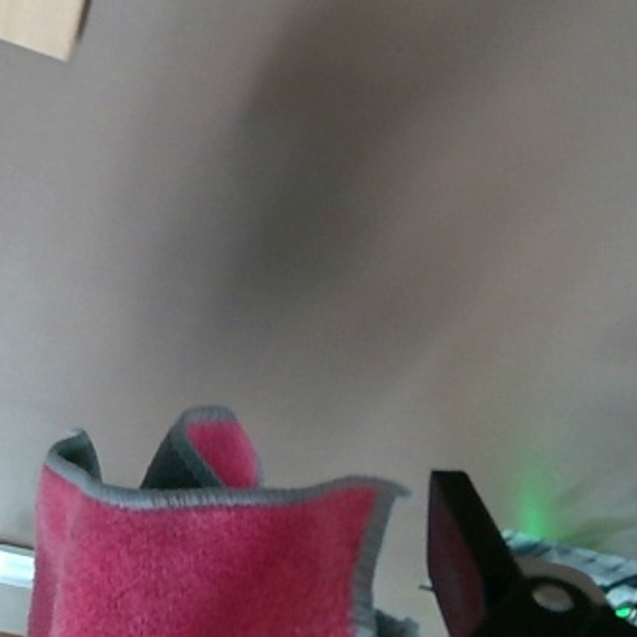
Tell me how much farther the gripper must advance to line up with the pink cloth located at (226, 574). -> 48 mm
Find the gripper displacement, left-right and up-down in the camera view, that aligns it with the pink cloth. -> Right 1 mm and down 52 mm
